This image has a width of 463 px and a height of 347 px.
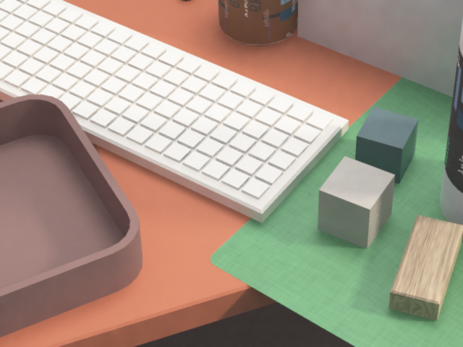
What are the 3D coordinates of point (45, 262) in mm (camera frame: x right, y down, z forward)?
(-141, 67, 982)

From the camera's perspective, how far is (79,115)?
42.67 inches

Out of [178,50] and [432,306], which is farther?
[178,50]

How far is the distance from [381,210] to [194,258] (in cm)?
14.7

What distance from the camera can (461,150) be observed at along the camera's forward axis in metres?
0.950

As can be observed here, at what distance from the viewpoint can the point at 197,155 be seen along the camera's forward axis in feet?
3.422

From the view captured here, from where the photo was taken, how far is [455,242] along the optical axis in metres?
0.963

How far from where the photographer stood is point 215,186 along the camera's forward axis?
1021 mm

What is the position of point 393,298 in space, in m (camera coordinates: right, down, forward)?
(0.116, 0.090, 0.935)

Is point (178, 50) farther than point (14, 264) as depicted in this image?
Yes

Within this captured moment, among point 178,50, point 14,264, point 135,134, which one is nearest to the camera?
point 14,264

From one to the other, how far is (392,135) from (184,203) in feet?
0.567

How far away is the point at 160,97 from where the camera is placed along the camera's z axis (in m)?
1.100

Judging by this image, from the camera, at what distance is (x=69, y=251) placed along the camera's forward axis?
990mm

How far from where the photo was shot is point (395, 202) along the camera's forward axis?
102.4cm

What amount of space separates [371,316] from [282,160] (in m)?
0.160

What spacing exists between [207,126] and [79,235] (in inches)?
5.73
